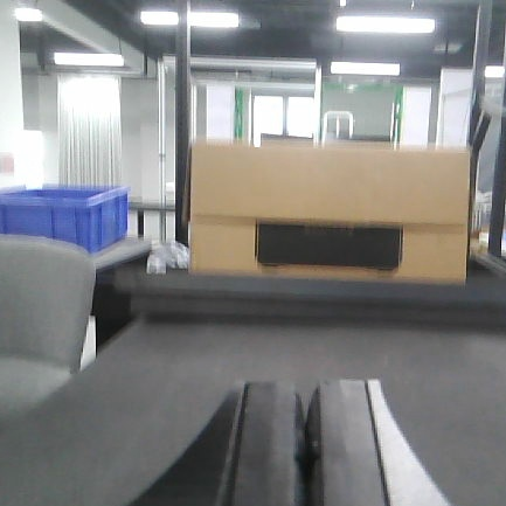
Determine the length of the cardboard box @ [346, 195].
1) 25.7 inches
2) 17.1 inches

2) 17.1 inches

For a 5 inches opening, is the cardboard box @ [346, 195] narrow enough?
1) Yes
2) No

2) No

Which is further into the scene, the blue crate or the cardboard box @ [346, 195]?
1) the blue crate
2) the cardboard box

1) the blue crate

In the actual world, the blue crate @ [87, 216] is how far from the cardboard box @ [346, 195]?
1) 7.9 inches
2) 30.7 inches
3) 15.6 inches
4) 60.4 inches

2) 30.7 inches

